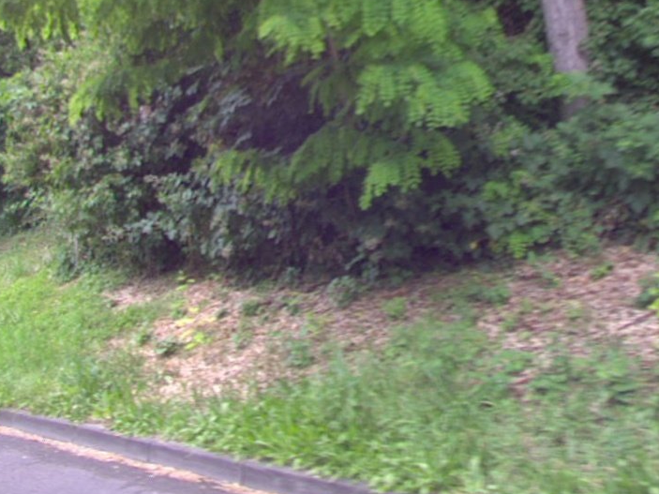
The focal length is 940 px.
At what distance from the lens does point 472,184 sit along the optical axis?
794 cm

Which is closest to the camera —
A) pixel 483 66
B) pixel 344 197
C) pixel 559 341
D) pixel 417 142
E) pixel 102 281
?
pixel 559 341

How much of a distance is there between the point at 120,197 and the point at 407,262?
12.8ft

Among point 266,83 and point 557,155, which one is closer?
point 557,155

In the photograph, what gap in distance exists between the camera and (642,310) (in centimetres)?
637

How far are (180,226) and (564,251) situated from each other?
4.75 metres

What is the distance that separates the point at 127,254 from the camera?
1231 cm

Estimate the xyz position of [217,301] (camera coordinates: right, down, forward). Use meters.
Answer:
(-1.16, 0.55, 9.71)

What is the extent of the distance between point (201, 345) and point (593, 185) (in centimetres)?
362

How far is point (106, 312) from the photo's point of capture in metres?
10.3

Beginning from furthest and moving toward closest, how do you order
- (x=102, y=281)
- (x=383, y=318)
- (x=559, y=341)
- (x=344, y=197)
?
(x=102, y=281) > (x=344, y=197) > (x=383, y=318) > (x=559, y=341)

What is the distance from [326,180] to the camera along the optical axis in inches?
312

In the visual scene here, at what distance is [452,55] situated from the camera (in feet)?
24.1

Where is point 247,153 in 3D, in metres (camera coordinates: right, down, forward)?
(-0.81, -0.91, 9.30)

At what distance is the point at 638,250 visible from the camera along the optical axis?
729cm

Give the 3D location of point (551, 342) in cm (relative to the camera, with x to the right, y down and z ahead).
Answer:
(158, 65, 662)

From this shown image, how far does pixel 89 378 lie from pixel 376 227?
2.73m

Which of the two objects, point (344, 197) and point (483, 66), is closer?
point (483, 66)

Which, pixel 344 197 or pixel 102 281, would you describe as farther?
pixel 102 281

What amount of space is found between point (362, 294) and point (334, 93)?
175 centimetres

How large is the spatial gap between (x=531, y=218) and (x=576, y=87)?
128 centimetres

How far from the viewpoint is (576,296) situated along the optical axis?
6.96 m

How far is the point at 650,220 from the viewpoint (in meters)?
7.29
